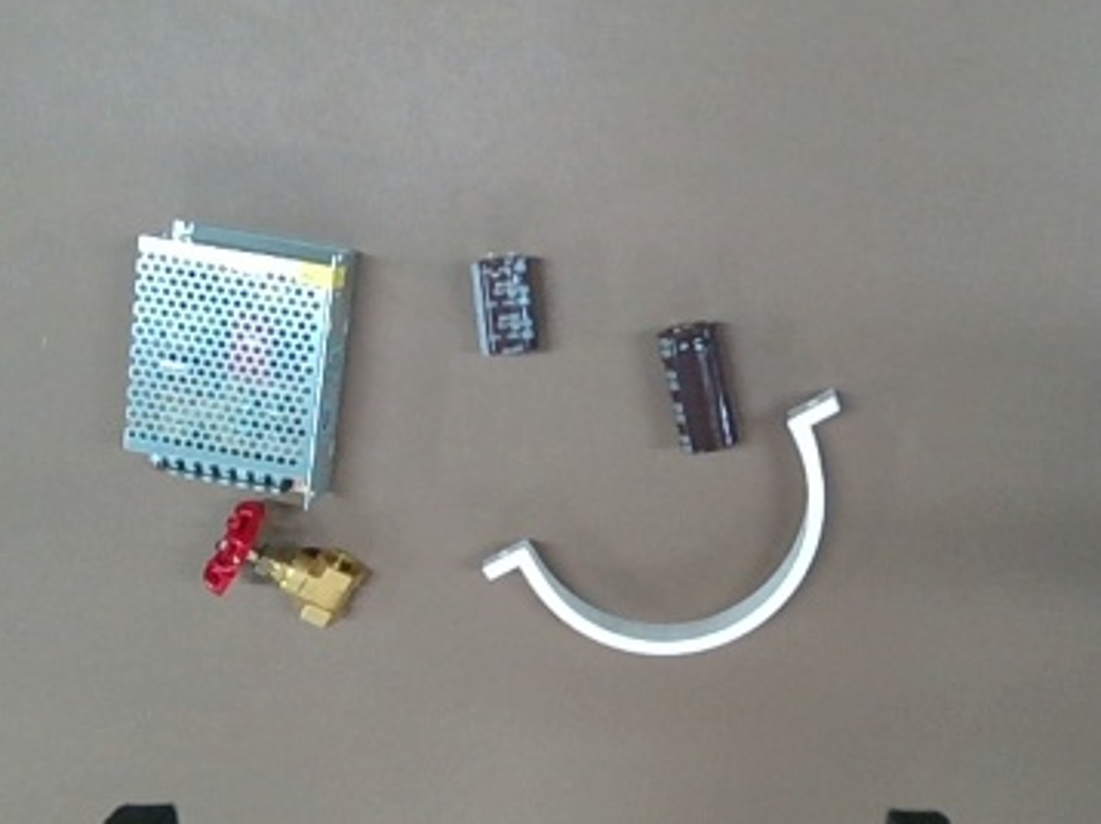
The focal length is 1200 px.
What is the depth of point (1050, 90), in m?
0.565
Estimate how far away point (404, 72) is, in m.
0.590
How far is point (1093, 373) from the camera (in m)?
0.589
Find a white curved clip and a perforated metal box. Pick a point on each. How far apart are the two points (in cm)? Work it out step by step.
White curved clip: at (662, 641), depth ≈ 61.5 cm
Perforated metal box: at (238, 312), depth ≈ 58.4 cm
Difference across the image ≈ 26.8 cm
Depth difference = 61.5 − 58.4 = 3.1 cm
Straight-line distance = √(difference across the image² + depth difference²) = √(26.8² + 3.1²) = 27.0 cm
